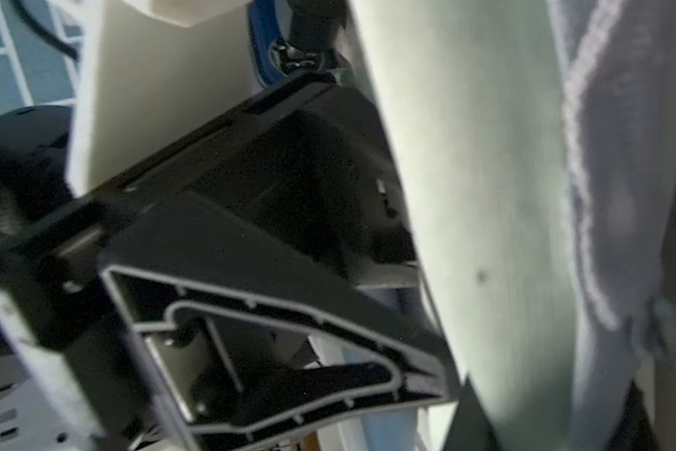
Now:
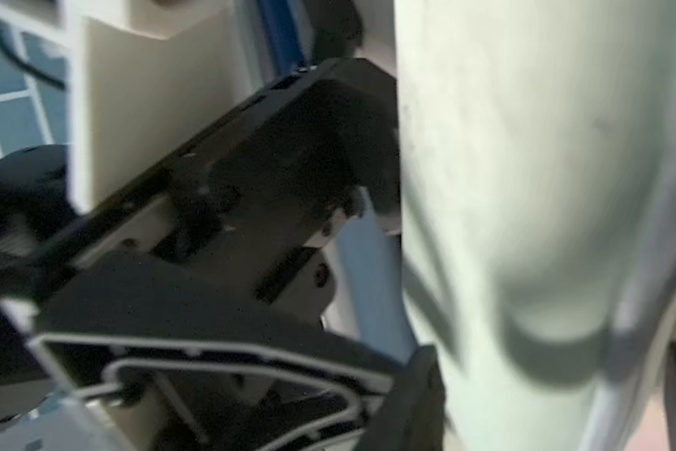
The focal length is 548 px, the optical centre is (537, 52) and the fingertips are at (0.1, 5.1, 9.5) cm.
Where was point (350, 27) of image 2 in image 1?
[332, 8]
